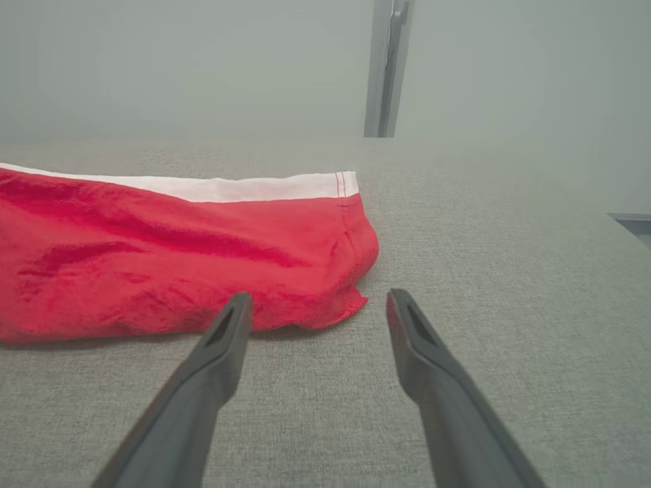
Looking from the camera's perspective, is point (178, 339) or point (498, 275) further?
point (498, 275)

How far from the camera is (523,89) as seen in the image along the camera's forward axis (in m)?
0.69

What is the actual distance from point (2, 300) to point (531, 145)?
0.89 metres

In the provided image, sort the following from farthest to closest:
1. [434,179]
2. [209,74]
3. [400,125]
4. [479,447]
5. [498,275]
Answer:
[400,125] → [209,74] → [434,179] → [498,275] → [479,447]

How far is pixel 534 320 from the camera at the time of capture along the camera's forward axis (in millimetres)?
185

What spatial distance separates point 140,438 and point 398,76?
728 millimetres

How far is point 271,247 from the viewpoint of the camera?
0.20m

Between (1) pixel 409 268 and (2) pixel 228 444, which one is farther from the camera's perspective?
(1) pixel 409 268

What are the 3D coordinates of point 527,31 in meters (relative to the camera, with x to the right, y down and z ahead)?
(0.359, -0.378, 0.625)

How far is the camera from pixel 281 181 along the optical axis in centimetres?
26.0

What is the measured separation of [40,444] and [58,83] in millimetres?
743

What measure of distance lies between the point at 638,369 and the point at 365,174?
24.4 centimetres

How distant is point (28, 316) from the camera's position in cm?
15.3

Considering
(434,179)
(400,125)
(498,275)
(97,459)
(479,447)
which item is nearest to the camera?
(479,447)

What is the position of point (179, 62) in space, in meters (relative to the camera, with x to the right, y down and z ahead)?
(-0.268, -0.333, 0.628)

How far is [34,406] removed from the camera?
5.58 inches

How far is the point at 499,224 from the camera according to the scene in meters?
0.26

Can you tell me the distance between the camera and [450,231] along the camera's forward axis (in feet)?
0.83

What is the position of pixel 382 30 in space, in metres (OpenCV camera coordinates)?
(0.099, -0.378, 0.624)

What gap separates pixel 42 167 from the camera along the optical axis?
12.81 inches

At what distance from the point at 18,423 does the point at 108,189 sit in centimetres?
14.5

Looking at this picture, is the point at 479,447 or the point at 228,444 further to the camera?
the point at 228,444

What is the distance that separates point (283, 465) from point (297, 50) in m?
0.67
